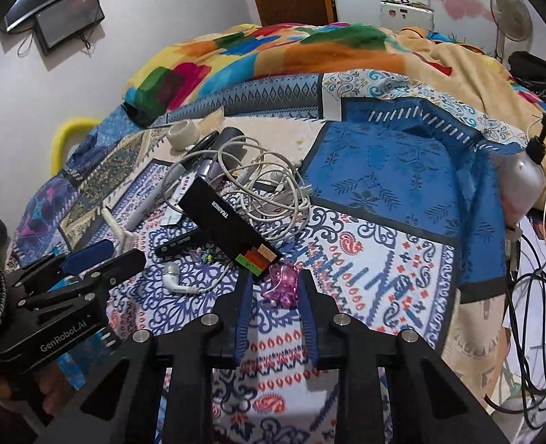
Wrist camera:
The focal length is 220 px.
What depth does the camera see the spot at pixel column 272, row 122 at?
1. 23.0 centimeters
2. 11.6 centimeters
1
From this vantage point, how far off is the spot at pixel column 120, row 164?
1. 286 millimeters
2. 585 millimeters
1
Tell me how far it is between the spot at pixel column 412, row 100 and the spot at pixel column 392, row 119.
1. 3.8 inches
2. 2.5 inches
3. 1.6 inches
3
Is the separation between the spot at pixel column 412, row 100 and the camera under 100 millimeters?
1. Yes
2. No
2
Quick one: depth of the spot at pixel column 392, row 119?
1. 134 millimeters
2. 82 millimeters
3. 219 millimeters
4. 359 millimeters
3
